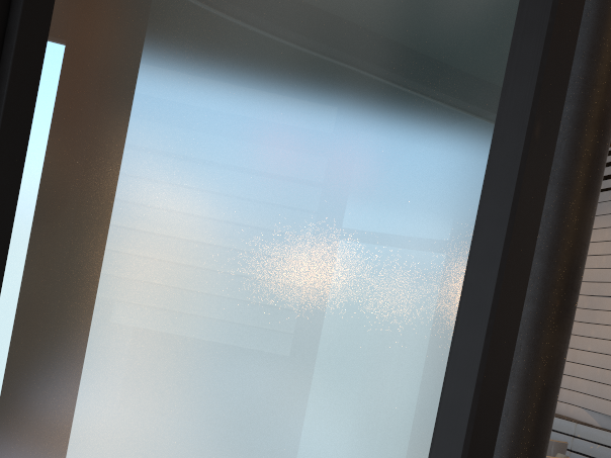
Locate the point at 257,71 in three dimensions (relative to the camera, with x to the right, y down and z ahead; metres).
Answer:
(-0.04, -0.13, 0.78)

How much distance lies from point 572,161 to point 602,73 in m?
0.52

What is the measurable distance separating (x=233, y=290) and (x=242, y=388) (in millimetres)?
84

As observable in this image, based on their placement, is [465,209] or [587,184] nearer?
[465,209]

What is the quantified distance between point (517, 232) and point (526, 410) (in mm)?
4693

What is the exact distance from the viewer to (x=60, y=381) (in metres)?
0.82

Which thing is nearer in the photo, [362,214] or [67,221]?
[362,214]

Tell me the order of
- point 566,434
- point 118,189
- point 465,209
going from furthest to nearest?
point 566,434
point 118,189
point 465,209

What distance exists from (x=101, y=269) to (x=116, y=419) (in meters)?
0.14

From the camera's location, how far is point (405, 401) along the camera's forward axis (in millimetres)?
654

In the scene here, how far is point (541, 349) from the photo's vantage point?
5.08 m

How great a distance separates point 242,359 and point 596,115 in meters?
4.82

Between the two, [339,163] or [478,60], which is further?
[339,163]

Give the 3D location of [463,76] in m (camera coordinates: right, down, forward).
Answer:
(0.12, -0.11, 0.68)

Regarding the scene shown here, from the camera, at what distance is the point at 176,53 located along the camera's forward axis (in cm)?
82

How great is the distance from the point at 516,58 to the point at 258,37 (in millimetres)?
248

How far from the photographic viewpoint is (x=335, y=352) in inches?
27.4

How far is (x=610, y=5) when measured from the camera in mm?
5250

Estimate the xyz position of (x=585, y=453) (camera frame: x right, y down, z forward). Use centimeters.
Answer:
(336, 270, 1069)

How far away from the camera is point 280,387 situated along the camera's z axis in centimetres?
72

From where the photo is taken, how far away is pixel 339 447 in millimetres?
677

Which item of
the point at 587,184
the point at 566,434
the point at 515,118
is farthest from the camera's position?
the point at 566,434

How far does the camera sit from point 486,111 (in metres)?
0.66
